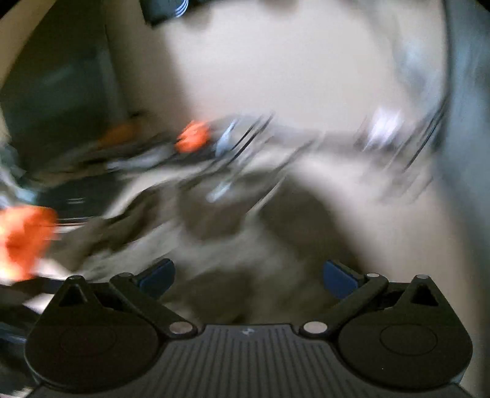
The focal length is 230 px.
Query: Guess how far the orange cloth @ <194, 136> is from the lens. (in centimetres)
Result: about 42.1 centimetres
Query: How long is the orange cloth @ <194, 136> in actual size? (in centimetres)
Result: about 8.1 centimetres
